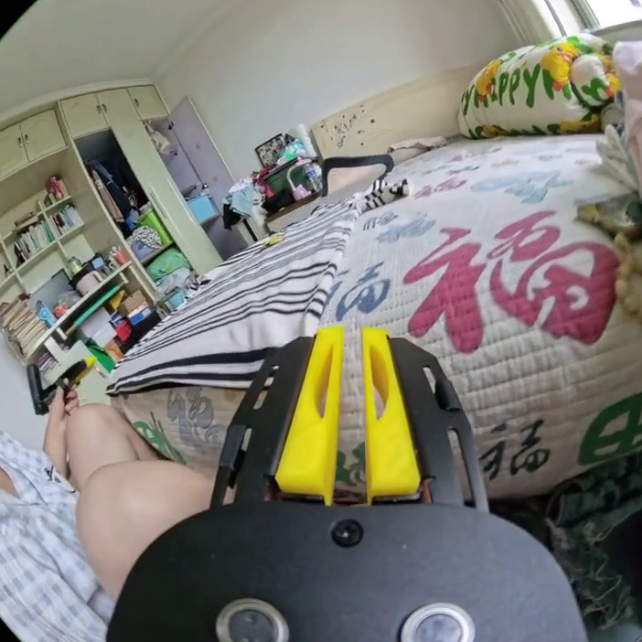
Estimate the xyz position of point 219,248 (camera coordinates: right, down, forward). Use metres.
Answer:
(-1.394, -0.995, 3.338)

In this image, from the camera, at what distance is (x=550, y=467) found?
151 mm

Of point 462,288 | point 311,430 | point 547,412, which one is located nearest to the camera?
point 311,430

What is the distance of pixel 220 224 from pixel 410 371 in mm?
3737

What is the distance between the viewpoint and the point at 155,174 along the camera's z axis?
2.41 m

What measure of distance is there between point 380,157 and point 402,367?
2.10m

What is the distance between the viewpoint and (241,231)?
2.63 metres

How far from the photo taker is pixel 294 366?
0.311ft

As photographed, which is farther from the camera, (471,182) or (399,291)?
(471,182)

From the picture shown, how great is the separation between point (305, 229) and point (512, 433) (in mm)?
665

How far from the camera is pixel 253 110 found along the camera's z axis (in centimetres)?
234.6

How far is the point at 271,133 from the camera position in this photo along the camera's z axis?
2479mm

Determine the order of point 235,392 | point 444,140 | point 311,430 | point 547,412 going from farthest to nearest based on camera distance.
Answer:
point 444,140
point 235,392
point 547,412
point 311,430

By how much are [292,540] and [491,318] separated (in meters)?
0.21

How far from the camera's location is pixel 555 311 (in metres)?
0.15

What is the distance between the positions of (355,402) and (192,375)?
262 millimetres

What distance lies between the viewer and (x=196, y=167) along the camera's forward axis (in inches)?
116.13

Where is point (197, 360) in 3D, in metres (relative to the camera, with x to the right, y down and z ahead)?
(-0.188, 0.058, 0.367)

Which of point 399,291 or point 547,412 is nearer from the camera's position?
point 547,412

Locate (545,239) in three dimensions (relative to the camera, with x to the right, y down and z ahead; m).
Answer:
(0.233, -0.090, 0.198)

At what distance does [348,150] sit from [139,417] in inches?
106.00

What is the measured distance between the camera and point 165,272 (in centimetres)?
255.1

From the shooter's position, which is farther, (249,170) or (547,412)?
(249,170)
